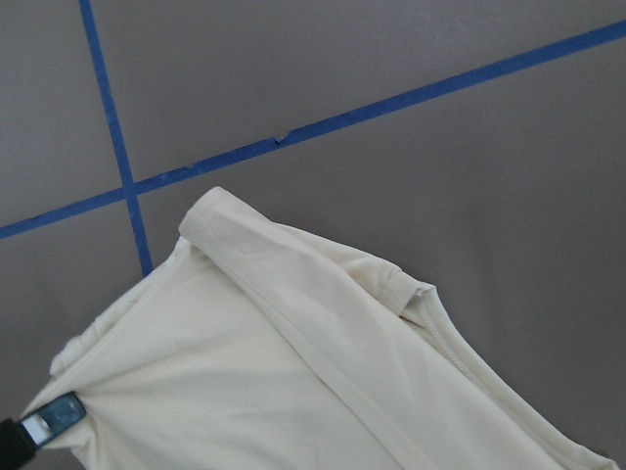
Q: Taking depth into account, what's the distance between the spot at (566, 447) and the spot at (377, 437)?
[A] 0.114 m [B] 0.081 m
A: A
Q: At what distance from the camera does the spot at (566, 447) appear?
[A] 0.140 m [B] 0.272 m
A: B
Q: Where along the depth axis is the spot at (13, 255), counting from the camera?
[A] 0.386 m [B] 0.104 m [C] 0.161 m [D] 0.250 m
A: A
